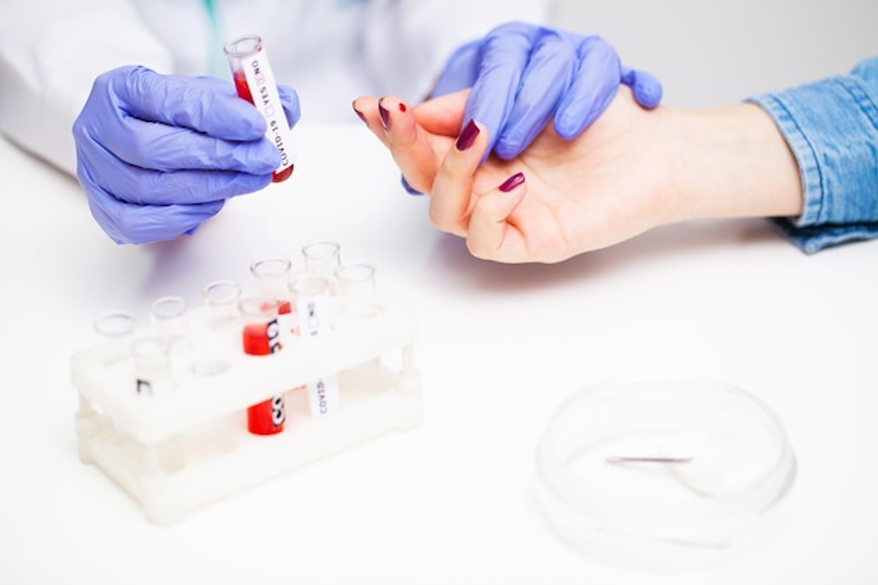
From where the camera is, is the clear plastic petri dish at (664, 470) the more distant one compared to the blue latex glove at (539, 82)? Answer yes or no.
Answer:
No
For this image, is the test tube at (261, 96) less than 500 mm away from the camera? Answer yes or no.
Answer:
No
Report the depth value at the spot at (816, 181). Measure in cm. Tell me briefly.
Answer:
The camera is separated from the spot at (816, 181) by 88.2 cm.
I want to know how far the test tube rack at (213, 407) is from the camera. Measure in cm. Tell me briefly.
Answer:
The range from the camera to the test tube rack at (213, 407) is 67.5 cm.
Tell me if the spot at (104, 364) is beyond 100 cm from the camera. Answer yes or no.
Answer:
No
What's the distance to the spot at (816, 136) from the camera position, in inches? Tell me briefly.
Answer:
The z-distance from the camera to the spot at (816, 136) is 35.1 in.
